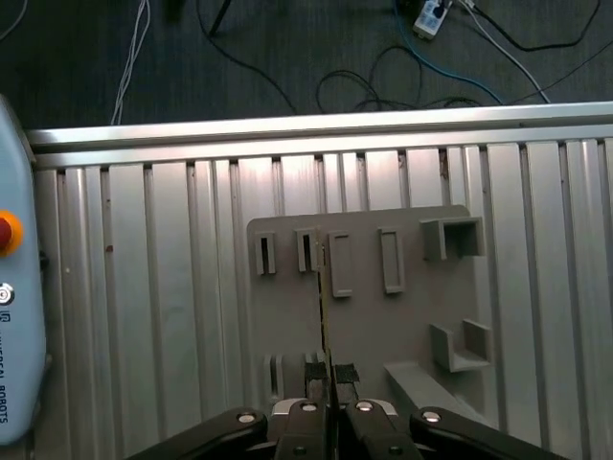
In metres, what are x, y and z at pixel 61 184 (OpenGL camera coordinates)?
(-0.228, 0.048, -0.352)

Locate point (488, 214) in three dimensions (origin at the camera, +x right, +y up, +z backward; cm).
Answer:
(17.6, 2.1, -36.3)

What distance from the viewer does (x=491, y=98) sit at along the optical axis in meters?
1.25

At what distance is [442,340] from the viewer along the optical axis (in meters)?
0.32

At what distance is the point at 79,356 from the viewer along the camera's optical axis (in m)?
0.34

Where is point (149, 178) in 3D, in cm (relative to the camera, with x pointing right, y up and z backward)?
(-14.5, 5.3, -35.5)

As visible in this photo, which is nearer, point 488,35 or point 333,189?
point 333,189

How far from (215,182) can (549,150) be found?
32.2 centimetres

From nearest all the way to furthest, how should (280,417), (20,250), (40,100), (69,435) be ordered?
(280,417) < (20,250) < (69,435) < (40,100)

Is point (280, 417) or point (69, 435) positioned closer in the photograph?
point (280, 417)

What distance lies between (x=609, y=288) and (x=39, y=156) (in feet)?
1.81

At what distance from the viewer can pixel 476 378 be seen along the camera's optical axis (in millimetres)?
349

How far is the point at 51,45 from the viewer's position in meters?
1.21

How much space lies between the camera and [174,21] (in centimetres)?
121.1

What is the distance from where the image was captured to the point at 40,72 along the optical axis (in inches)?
47.28

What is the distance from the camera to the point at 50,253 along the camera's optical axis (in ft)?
1.12

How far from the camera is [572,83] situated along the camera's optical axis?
4.179 ft

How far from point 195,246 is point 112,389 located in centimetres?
15.0

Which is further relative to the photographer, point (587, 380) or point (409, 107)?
point (409, 107)

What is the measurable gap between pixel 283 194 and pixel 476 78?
1.18 m

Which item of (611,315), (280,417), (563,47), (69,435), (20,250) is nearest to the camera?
(280,417)

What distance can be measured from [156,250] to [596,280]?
16.50 inches

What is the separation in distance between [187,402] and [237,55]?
44.93 inches
